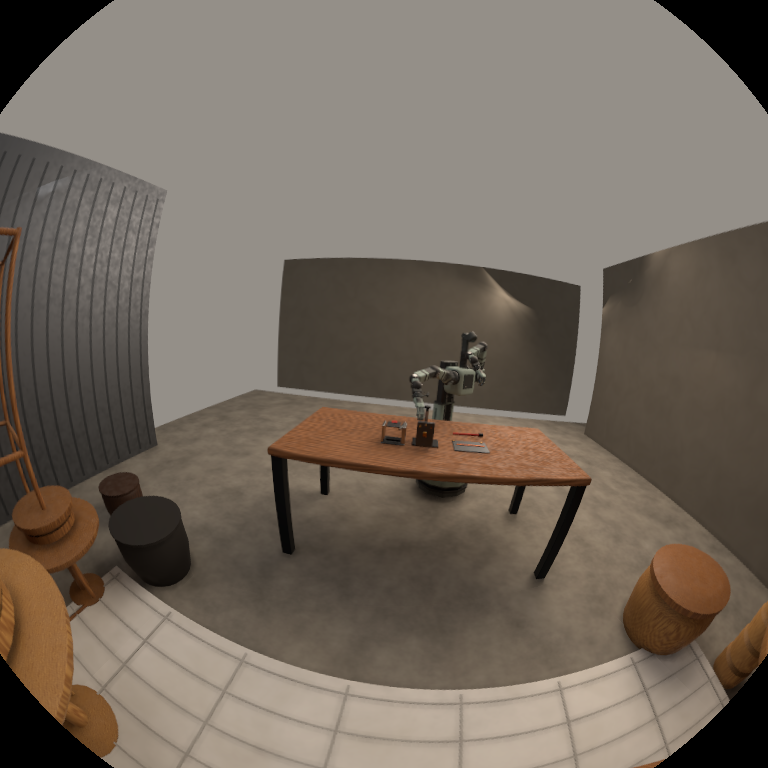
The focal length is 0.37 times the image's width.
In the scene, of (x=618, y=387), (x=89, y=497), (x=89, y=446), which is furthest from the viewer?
(x=618, y=387)

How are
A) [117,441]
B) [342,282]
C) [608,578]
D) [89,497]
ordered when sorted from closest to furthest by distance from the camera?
1. [608,578]
2. [89,497]
3. [117,441]
4. [342,282]

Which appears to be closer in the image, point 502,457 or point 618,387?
point 502,457

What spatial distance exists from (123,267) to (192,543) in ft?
8.913

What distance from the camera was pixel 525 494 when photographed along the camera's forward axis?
246.2 cm

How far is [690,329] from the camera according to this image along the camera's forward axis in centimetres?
186.6

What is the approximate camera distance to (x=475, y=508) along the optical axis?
7.414 feet

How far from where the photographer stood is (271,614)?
1067mm

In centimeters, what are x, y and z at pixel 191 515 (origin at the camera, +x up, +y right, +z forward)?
(-103.4, -151.3, 169.7)

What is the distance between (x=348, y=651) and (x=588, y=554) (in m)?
1.834

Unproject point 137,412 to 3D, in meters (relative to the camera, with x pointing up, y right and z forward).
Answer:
(-0.322, -2.787, 2.334)

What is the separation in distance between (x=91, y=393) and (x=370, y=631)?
3077 millimetres

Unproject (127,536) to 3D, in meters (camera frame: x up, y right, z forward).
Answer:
(-0.800, -1.345, 0.888)

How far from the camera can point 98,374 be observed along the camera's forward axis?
1.770 metres

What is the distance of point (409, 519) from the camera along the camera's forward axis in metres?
2.095

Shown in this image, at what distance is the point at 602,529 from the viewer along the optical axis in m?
1.745

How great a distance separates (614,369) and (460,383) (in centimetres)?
339.8

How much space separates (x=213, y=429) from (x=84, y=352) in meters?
2.127

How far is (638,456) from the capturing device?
8.933ft

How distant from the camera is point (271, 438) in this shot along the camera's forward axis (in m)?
3.435

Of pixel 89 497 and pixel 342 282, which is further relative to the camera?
pixel 342 282

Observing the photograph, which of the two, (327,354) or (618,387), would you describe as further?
(327,354)

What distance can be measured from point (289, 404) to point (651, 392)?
590.8 cm
